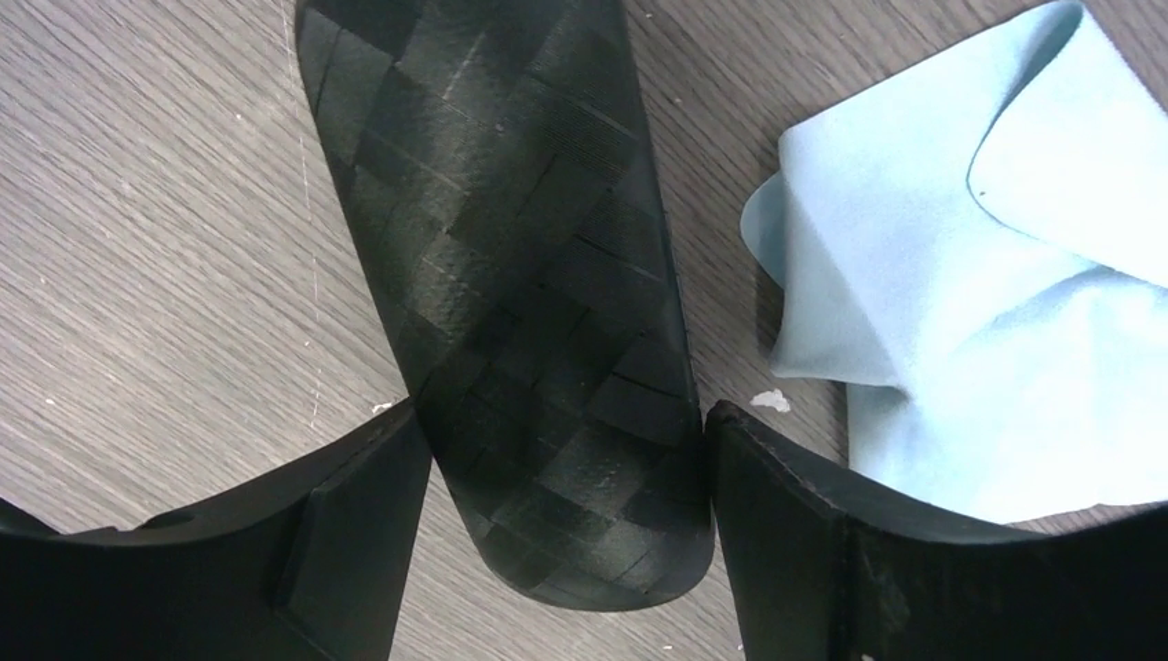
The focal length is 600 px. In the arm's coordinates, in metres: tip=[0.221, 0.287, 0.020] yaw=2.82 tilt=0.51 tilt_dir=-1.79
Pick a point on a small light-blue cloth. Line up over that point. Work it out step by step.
Small light-blue cloth: at (955, 221)
Spot straight below the gripper: (564, 410)
Offset right in the picture ≈ 0.086 m
Offset up in the picture ≈ 0.048 m
Picture right, in the arm's axes = (cos(yaw), sin(yaw)) = (cos(2.82), sin(2.82)) = (-0.949, 0.316)
Picture up, in the arm's axes = (-sin(yaw), cos(yaw)) = (-0.316, -0.949)
Move = offset right × picture right + offset up × picture up = 0.086 × (-0.949, 0.316) + 0.048 × (-0.316, -0.949) = (-0.097, -0.018) m
New position = tip + move = (0.221, 0.287) + (-0.097, -0.018) = (0.124, 0.269) m
Distance to move = √((-0.097)² + (-0.018)²) = 0.099 m
Lined up before the move (within 0.02 m)? 0.099 ≥ 0.02, so no
